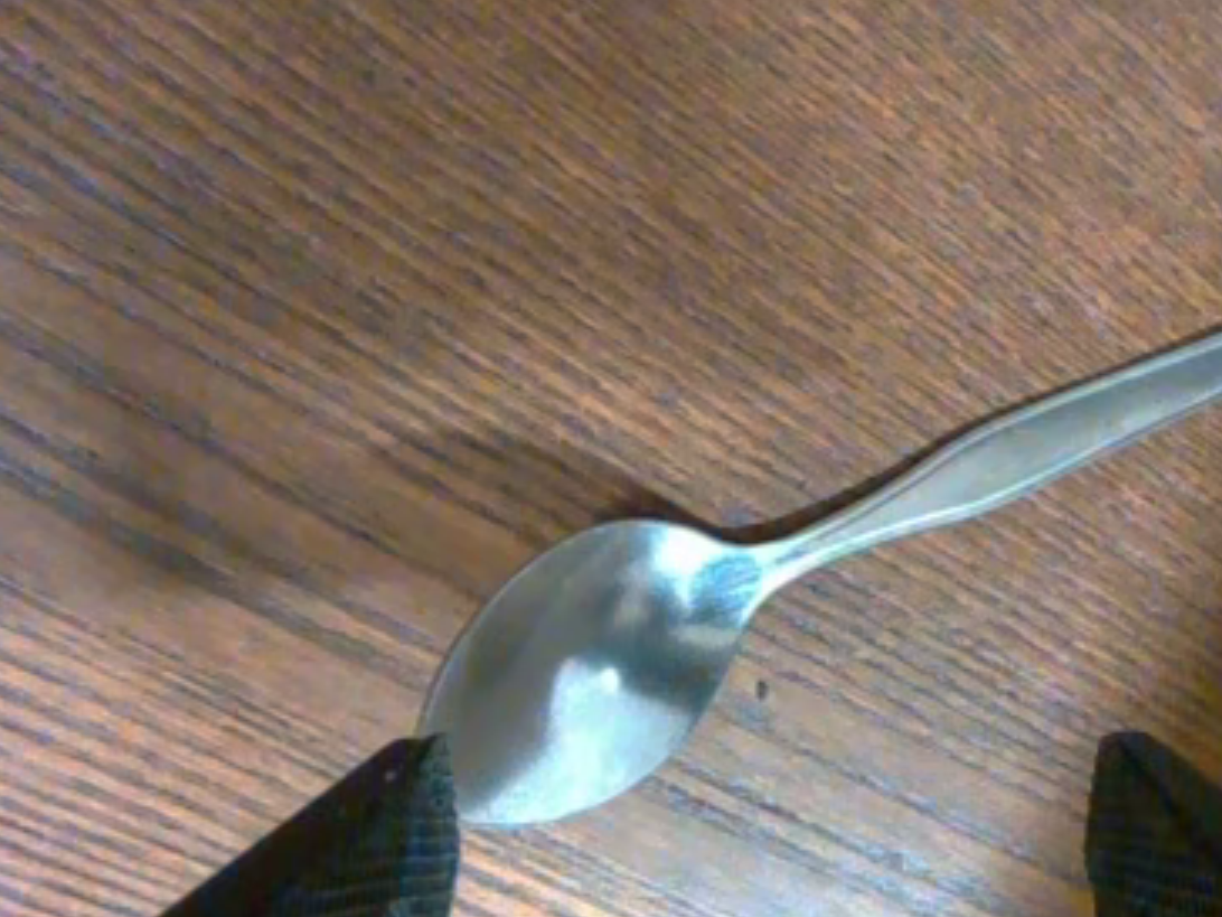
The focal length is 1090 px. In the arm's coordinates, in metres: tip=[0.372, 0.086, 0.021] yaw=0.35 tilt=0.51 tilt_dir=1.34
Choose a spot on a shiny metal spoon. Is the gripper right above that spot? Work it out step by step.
Shiny metal spoon: at (585, 670)
Going straight down, the gripper lands at: (687, 688)
Offset right in the picture ≈ -0.012 m
Offset up in the picture ≈ 0.003 m
Picture right, in the arm's axes = (cos(yaw), sin(yaw)) = (cos(0.35), sin(0.35)) = (0.939, 0.343)
Picture up, in the arm's axes = (-sin(yaw), cos(yaw)) = (-0.343, 0.939)
Move = offset right * picture right + offset up * picture up = -0.012 * (0.939, 0.343) + 0.003 * (-0.343, 0.939) = (-0.012, -0.001) m
Target = tip + move = (0.372, 0.086) + (-0.012, -0.001) = (0.360, 0.085) m
Length of the move = sqrt((-0.012)^2 + (-0.001)^2) = 0.012 m
Lined up (within 0.02 m)? 0.012 < 0.02, so yes
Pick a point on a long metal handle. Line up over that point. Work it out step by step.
Long metal handle: at (1032, 445)
Going straight down, the gripper lands at: (687, 688)
Offset right in the picture ≈ 0.044 m
Offset up in the picture ≈ 0.028 m
Picture right, in the arm's axes = (cos(yaw), sin(yaw)) = (cos(0.35), sin(0.35)) = (0.939, 0.343)
Picture up, in the arm's axes = (-sin(yaw), cos(yaw)) = (-0.343, 0.939)
Move = offset right * picture right + offset up * picture up = 0.044 * (0.939, 0.343) + 0.028 * (-0.343, 0.939) = (0.032, 0.041) m
Target = tip + move = (0.372, 0.086) + (0.032, 0.041) = (0.404, 0.127) m
Length of the move = sqrt(0.032^2 + 0.041^2) = 0.052 m
Lined up before moving (within 0.02 m)? 0.052 >= 0.02, so no
